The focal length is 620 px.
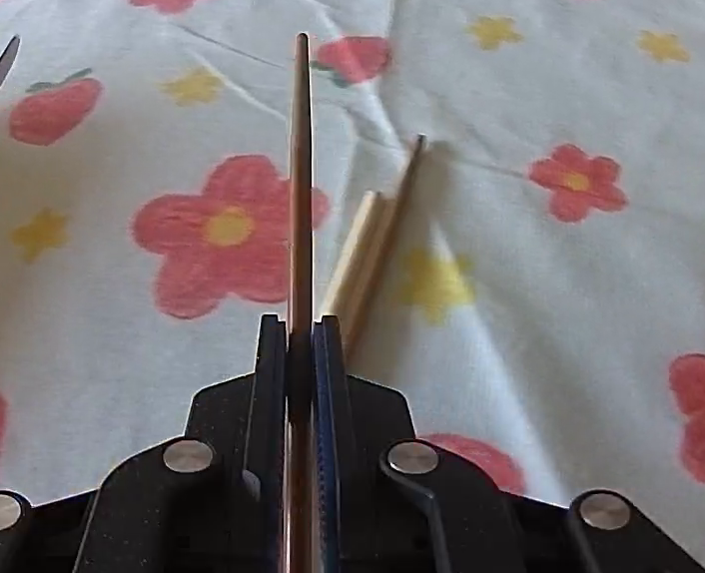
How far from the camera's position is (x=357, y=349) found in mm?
180

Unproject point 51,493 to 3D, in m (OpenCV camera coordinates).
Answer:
(-0.087, 0.065, 0.161)

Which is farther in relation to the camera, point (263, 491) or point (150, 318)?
point (150, 318)

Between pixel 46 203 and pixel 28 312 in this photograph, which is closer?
pixel 28 312

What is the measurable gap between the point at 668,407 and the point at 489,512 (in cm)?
11.3

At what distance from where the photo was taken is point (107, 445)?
0.170 metres

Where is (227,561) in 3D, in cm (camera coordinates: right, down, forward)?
(-1.5, 3.5, 7.1)

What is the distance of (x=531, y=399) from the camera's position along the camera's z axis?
0.168 metres

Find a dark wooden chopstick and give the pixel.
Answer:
[299, 151]

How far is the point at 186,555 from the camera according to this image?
7.1 cm

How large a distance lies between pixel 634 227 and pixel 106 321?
0.590 ft

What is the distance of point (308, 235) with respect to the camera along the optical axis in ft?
0.471

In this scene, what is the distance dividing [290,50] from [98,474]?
195mm

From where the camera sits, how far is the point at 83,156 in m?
0.237

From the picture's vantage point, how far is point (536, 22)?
0.846 feet

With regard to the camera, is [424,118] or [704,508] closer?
[704,508]

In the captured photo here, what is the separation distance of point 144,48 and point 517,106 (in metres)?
0.182

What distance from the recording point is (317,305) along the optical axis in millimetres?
189
